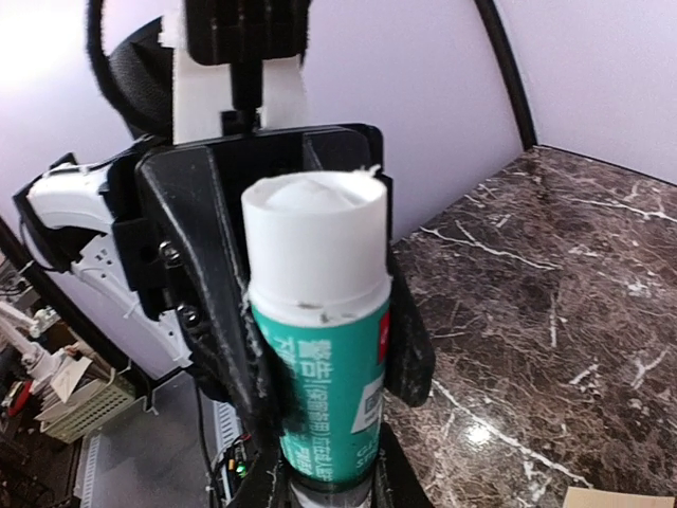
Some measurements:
Give me the width of the teal glue stick, please. Tell me briefly.

2.0cm wide.

How far is the teal glue stick from where the picture was taken? Tell me briefly.

That's 4.5cm.

